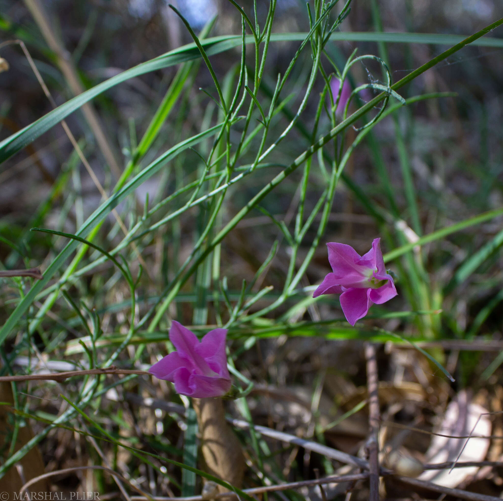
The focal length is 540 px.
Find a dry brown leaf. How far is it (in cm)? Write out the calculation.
Location: (452, 447)
Edge pixels: (441, 484), (473, 404)
Size in pixels = √((473 - 441)² + (484 - 404)²) = 86 px
Physical size ≈ 4.4 cm
Depth = focal length · physical size / size in pixels = 540 · 4.4 / 86 = 27.6 cm
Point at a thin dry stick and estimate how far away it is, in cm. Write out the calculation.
Location: (260, 430)
Edge pixels: (126, 394), (367, 463)
Size in pixels = √((367 - 126)² + (463 - 394)²) = 251 px
Physical size ≈ 10.6 cm
Depth = focal length · physical size / size in pixels = 540 · 10.6 / 251 = 22.8 cm
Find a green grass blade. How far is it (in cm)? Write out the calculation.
Location: (189, 453)
Edge pixels: (187, 495), (190, 403)
Size in pixels = √((190 - 187)² + (495 - 403)²) = 92 px
Physical size ≈ 3.8 cm
Depth = focal length · physical size / size in pixels = 540 · 3.8 / 92 = 22.3 cm
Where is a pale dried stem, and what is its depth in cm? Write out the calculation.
Location: (78, 469)
Edge pixels: (27, 482), (151, 498)
Size in pixels = √((151 - 27)² + (498 - 482)²) = 125 px
Physical size ≈ 4.7 cm
Depth = focal length · physical size / size in pixels = 540 · 4.7 / 125 = 20.3 cm
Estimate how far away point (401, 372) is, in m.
0.320
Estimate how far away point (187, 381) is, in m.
0.185
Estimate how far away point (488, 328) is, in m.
0.351
